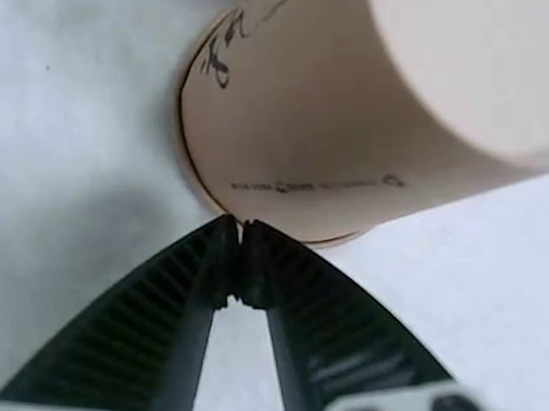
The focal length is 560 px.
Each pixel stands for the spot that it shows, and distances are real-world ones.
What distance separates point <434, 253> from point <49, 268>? The distance is about 10.9 cm.
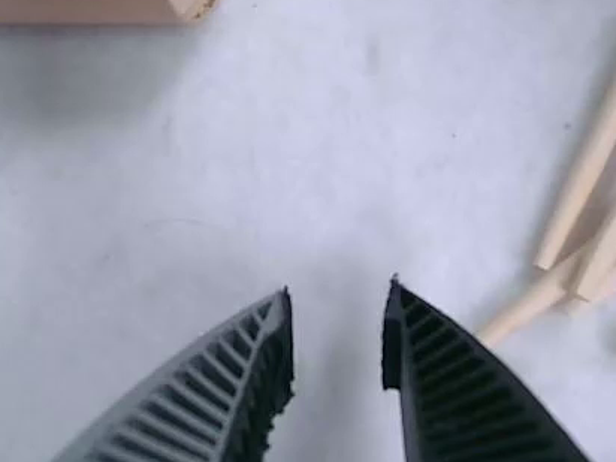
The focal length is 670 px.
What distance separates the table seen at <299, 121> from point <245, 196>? The distance is about 2.2 cm.
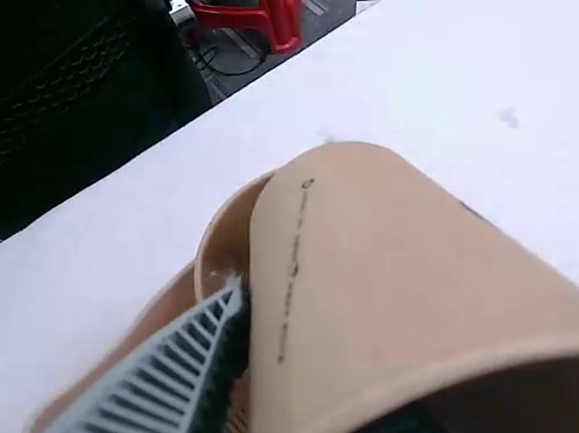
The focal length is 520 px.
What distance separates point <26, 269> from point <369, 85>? The distance is about 29.9 cm.
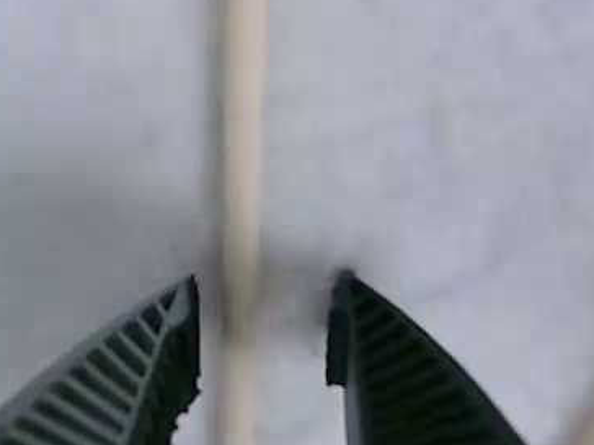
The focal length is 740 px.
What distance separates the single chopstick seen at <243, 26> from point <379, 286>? The distance is about 5.3 cm.
